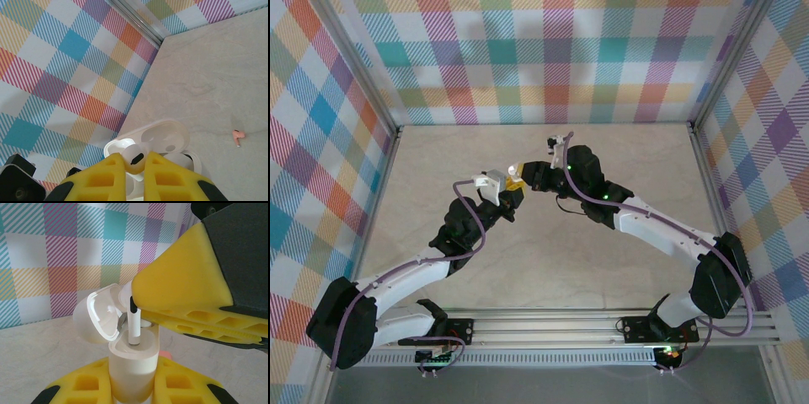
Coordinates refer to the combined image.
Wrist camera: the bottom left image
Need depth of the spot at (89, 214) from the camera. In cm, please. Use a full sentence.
The camera's distance to the spot at (89, 214) comes out to 48.9 cm.
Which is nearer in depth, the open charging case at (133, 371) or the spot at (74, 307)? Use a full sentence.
Weighing the open charging case at (133, 371) against the spot at (74, 307) for camera distance, the nearer is the open charging case at (133, 371).
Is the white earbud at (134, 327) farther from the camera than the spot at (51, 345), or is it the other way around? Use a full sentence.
When the white earbud at (134, 327) and the spot at (51, 345) are compared by camera distance, the farther is the spot at (51, 345).
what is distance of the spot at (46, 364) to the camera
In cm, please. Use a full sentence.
Looking through the camera, the spot at (46, 364) is about 37.8 cm away.
